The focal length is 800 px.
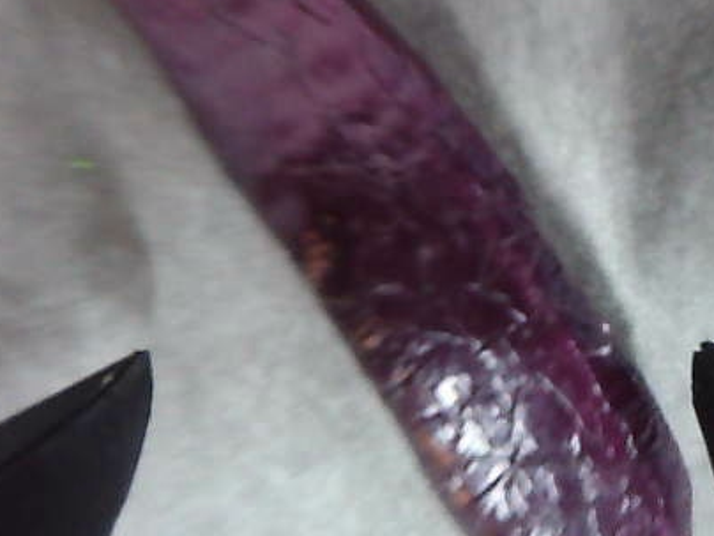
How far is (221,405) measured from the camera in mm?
164

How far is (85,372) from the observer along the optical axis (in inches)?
6.36

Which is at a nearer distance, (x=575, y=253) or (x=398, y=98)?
(x=398, y=98)

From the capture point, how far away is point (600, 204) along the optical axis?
0.514 ft

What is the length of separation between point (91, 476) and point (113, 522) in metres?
0.01

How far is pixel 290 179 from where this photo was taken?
0.12 meters

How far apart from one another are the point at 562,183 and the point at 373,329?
0.06m

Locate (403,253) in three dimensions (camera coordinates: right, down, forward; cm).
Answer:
(0.7, -0.2, 11.9)

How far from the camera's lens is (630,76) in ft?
0.49

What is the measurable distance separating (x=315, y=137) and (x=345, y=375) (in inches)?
2.46

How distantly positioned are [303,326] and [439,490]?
0.04 m

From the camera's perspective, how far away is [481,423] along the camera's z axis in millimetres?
124

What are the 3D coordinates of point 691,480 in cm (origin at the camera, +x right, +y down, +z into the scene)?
(7.1, 4.5, 17.0)

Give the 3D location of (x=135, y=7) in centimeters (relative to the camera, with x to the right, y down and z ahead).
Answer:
(-3.2, -3.8, 11.8)

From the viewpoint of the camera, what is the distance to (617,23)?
148mm

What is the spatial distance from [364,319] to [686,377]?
8.2 cm

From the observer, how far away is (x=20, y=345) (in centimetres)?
16.0

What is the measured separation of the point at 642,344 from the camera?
0.539ft

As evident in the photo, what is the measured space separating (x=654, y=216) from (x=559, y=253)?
21 millimetres

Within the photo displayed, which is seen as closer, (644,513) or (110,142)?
(644,513)

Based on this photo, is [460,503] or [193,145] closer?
[460,503]
